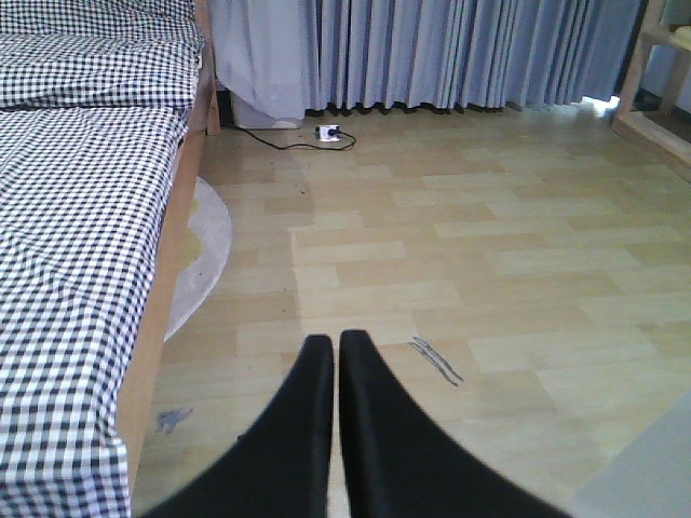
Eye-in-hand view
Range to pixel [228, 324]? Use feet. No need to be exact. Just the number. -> 5
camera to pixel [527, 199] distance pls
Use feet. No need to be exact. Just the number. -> 7
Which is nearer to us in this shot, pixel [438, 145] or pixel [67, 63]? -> pixel [67, 63]
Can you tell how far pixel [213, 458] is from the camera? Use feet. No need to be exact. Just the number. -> 4
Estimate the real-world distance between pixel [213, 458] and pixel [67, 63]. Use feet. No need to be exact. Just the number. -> 4
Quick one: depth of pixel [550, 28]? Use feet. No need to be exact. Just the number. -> 9
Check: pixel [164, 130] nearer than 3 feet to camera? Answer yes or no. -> no
